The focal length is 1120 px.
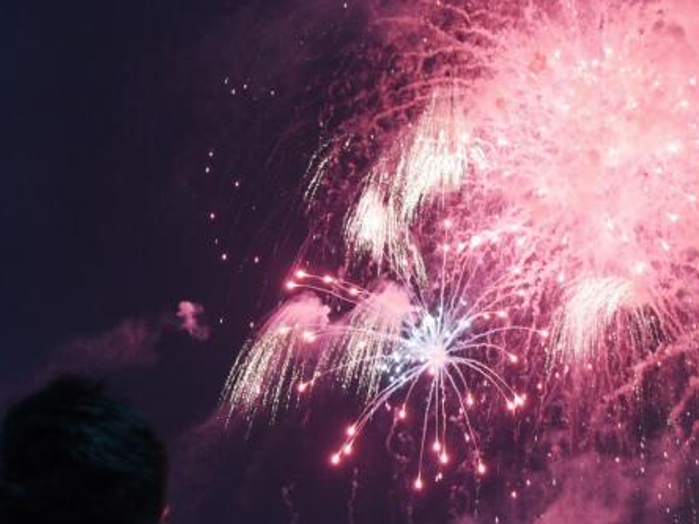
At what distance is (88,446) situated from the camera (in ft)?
8.51

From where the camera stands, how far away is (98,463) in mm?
2579

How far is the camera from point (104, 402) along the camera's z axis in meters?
2.69

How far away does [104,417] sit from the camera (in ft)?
8.68

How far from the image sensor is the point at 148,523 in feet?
8.67
